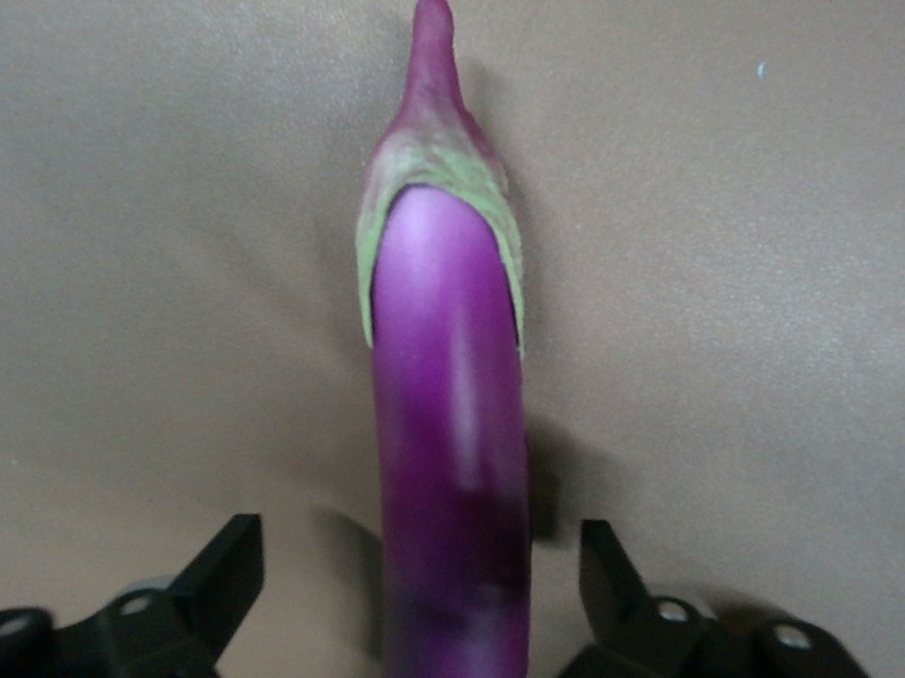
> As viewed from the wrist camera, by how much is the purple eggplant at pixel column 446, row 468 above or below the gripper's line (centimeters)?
3.9 centimetres up.
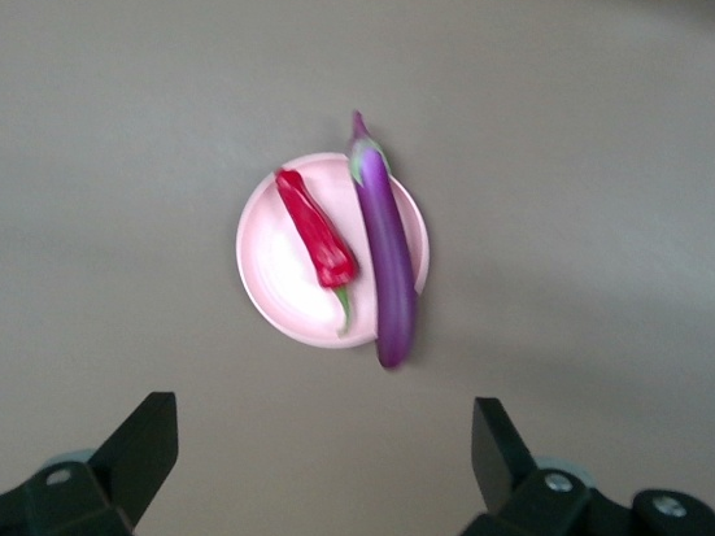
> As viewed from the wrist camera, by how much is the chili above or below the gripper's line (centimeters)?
3.6 centimetres up.
